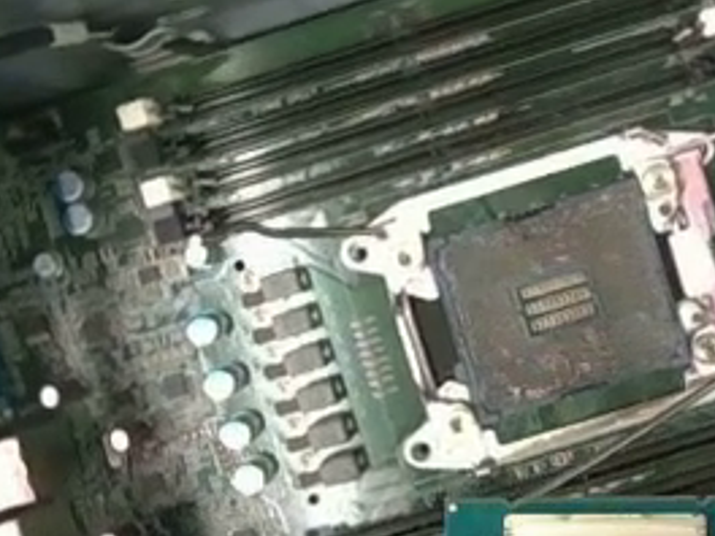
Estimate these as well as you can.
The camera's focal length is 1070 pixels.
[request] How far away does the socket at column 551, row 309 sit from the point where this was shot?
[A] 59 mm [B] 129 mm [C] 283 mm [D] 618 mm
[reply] C
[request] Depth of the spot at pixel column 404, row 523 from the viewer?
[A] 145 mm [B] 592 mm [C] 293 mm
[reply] C
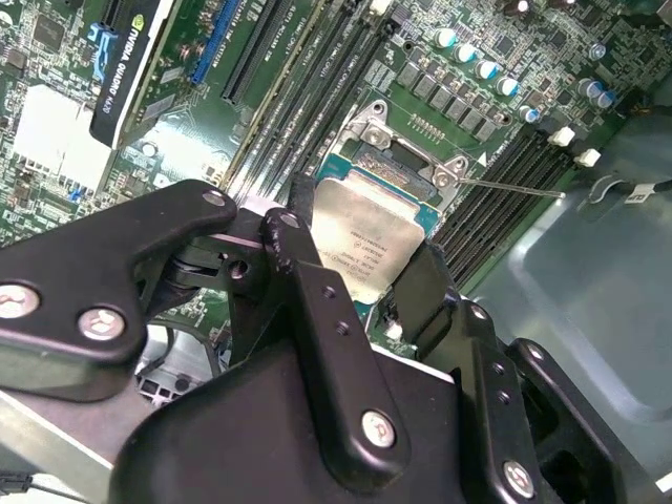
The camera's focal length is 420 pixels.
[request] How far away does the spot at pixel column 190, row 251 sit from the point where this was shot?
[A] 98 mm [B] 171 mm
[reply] A
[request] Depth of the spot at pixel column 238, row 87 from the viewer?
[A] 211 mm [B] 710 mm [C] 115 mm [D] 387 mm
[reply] A
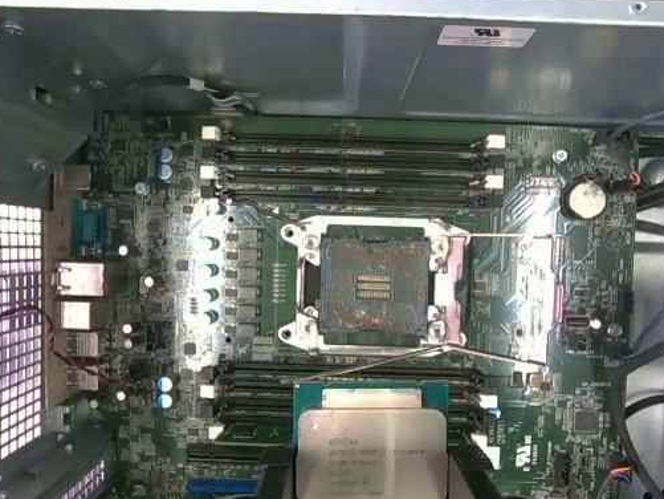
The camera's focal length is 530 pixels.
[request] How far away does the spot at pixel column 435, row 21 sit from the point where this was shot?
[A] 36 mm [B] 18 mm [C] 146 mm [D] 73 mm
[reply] C
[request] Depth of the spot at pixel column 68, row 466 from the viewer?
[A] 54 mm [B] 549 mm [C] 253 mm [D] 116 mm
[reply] C
